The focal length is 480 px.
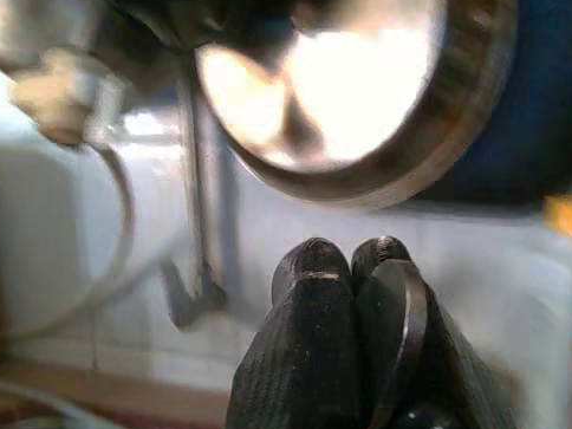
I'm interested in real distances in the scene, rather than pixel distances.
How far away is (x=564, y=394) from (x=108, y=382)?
1.504ft

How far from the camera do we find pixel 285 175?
1.340 feet

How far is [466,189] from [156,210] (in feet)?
1.025

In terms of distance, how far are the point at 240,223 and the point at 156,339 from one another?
0.172 metres

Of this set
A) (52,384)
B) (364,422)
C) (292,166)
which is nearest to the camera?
(364,422)

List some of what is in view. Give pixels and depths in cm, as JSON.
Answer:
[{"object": "pan", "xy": [350, 60], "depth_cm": 35.3}]

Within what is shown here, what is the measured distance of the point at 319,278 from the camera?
0.078m

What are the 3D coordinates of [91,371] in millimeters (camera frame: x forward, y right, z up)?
(566, -230, -186)

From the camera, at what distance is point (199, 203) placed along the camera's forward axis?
46.5 centimetres

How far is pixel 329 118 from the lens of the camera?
0.368 metres

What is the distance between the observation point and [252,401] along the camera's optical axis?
59 mm

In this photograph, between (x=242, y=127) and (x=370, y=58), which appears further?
(x=242, y=127)

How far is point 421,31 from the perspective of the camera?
1.064 ft

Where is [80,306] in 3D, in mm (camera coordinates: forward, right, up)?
(559, -238, -107)

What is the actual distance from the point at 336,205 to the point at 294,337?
1.228 ft

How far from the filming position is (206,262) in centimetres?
47.1

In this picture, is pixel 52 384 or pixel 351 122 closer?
pixel 351 122

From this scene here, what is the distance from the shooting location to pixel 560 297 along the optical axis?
32.1 cm
